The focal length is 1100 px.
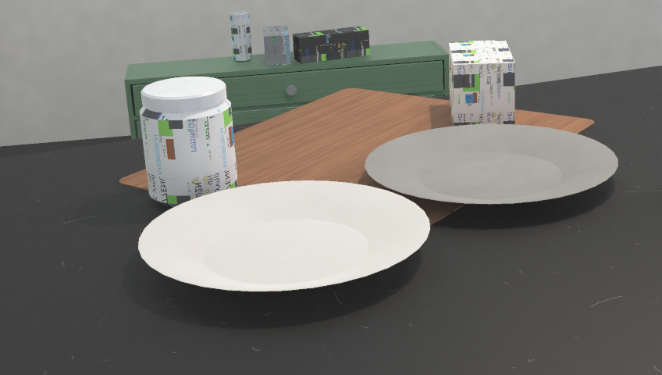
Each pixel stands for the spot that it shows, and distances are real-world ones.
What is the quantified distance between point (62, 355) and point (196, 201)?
0.243 meters

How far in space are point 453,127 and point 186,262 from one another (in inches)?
15.14

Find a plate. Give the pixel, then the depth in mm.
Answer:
[283,236], 919 mm

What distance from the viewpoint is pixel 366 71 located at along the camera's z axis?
2.950 metres

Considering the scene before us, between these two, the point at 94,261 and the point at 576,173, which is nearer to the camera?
the point at 94,261

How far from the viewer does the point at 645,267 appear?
835 mm

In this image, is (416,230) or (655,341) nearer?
(655,341)

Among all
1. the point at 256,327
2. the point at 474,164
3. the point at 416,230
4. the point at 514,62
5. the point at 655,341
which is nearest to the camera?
the point at 655,341

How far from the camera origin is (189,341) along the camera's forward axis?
2.496ft

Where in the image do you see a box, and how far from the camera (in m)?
(482, 83), 1.165 m

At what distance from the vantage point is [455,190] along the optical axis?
3.287ft

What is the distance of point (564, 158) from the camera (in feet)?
3.471

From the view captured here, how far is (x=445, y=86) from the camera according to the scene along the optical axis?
3.002 metres

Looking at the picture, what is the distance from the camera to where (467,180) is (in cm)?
102.4

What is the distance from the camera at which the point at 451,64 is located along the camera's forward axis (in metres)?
1.198

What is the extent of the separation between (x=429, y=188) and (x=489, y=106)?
202 mm

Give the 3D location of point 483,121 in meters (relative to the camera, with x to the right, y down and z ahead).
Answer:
(0.164, -0.071, 1.180)

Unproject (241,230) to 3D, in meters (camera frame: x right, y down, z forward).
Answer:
(-0.076, 0.036, 0.937)

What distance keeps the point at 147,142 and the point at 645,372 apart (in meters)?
0.504
